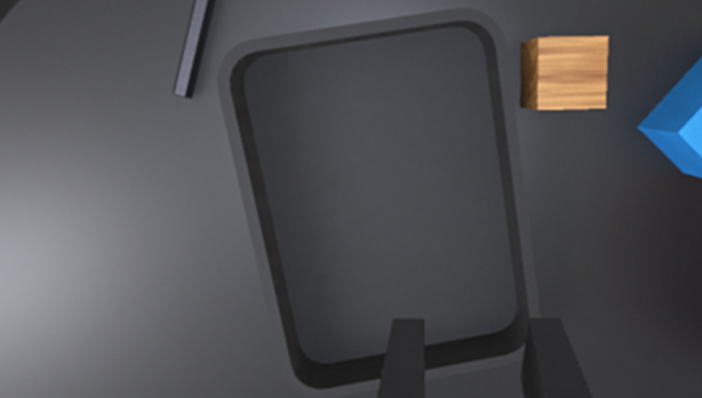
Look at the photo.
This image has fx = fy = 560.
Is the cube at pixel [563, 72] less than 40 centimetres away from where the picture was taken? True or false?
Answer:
True
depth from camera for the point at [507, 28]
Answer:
26.0 centimetres
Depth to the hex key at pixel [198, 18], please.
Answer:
26.0 centimetres
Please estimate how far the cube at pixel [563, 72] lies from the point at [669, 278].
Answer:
13.4 centimetres
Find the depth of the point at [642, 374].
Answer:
29.1 centimetres
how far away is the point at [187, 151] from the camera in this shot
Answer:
27.9 centimetres
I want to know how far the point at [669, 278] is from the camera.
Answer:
28.0 centimetres
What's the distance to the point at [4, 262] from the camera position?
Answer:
29.4 centimetres
